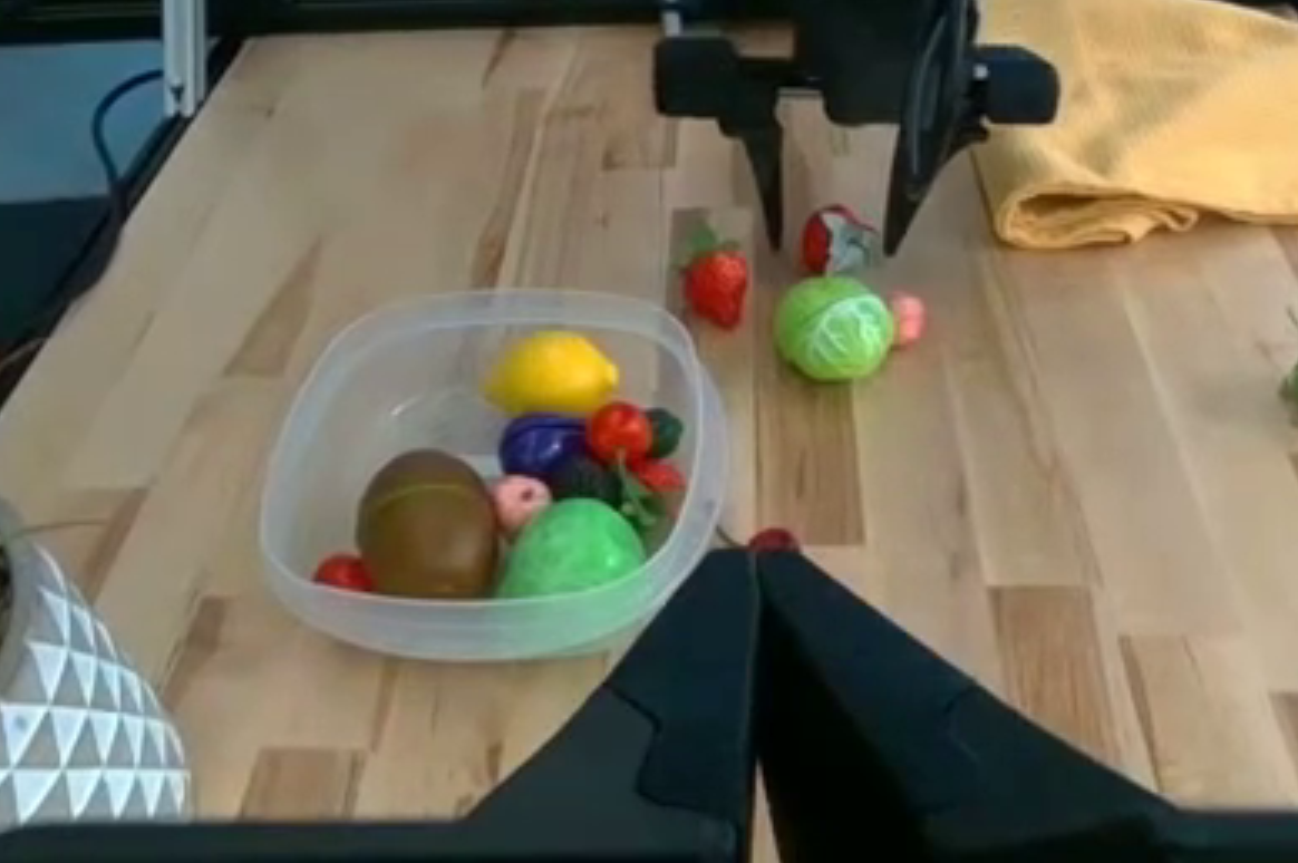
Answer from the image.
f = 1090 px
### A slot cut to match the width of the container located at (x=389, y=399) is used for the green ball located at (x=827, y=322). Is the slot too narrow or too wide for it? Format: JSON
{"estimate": "too wide"}

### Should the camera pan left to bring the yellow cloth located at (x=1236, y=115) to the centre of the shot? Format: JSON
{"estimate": "no"}

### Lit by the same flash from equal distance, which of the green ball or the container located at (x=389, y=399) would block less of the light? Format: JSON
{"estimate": "the green ball"}

